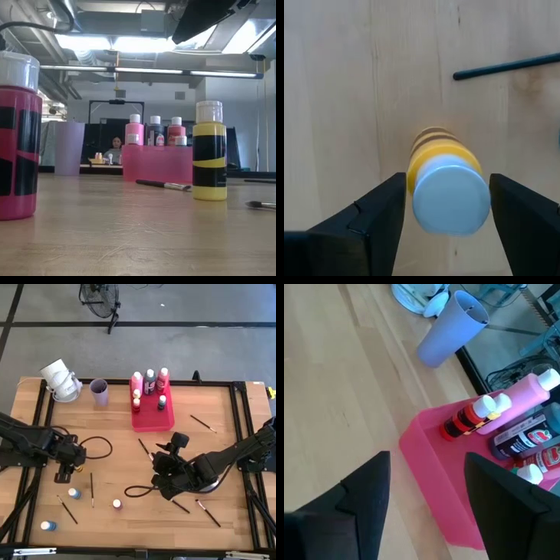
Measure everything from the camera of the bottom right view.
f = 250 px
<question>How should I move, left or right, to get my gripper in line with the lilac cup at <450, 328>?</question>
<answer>Right, as far as I can tell.</answer>
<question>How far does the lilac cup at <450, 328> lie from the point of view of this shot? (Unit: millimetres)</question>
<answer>424 mm.</answer>
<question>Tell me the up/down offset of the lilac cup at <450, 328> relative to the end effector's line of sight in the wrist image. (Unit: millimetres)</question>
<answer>52 mm up in the tool frame.</answer>
